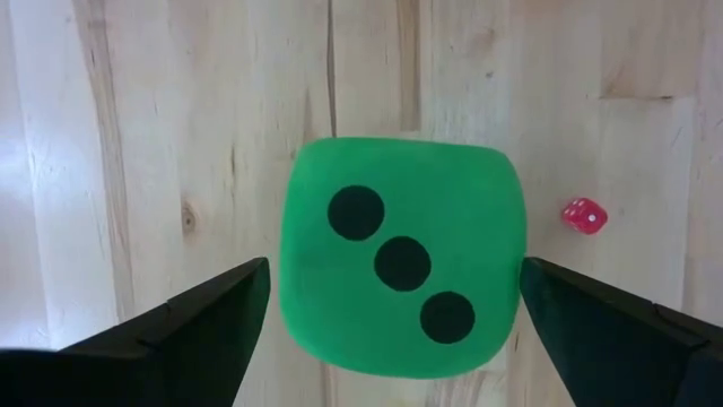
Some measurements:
What's the camera depth reading for the green die, in m?

0.110 meters from the camera.

How wide does the hand have to open to take the green die, in m?

I'd estimate 0.073 meters.

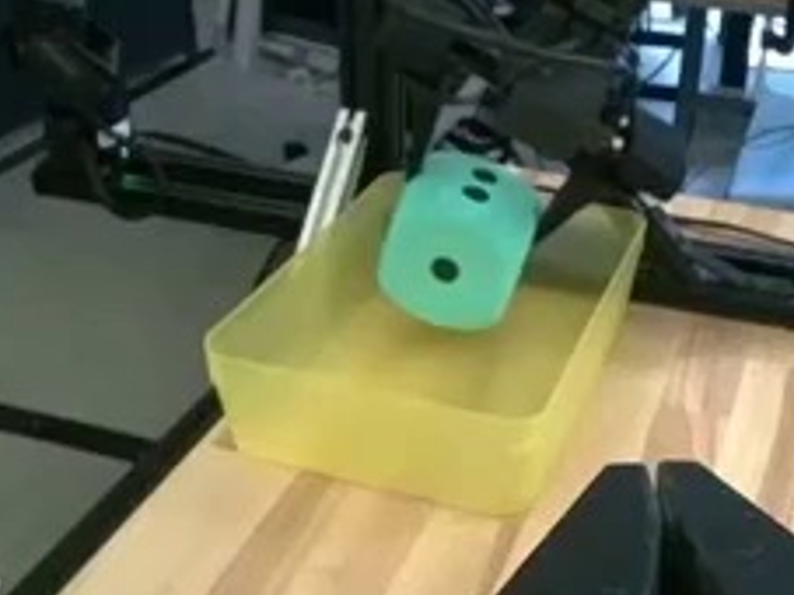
What's the camera depth reading for the teal die at pixel column 470, row 211, in m?

0.658 meters from the camera.

How wide does the hand have to open to take the teal die at pixel column 470, row 211, in m?

I'd estimate 0.083 meters.

